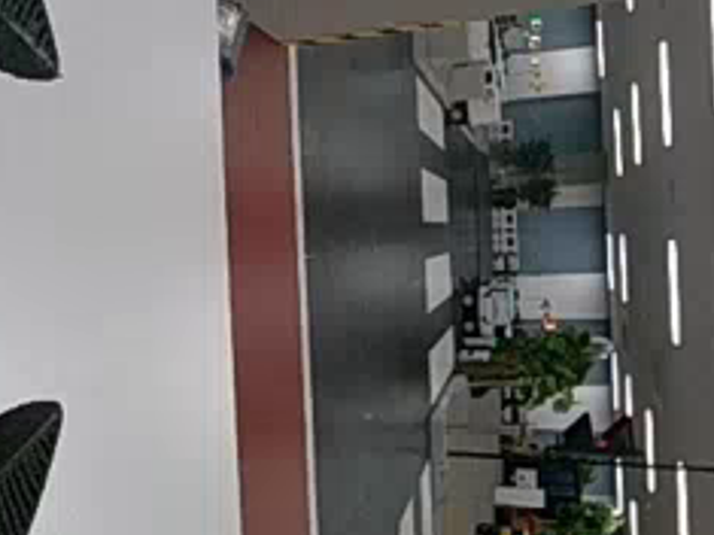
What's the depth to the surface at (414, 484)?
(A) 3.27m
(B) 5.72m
(B)
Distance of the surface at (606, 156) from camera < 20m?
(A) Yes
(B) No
(A)
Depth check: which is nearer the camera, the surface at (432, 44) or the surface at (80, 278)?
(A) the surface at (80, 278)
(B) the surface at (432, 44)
(A)
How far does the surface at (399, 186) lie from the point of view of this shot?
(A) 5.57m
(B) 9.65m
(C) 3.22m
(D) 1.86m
(A)
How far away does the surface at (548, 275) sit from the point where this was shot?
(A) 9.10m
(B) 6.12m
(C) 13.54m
(A)
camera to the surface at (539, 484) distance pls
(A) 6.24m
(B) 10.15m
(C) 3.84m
(B)
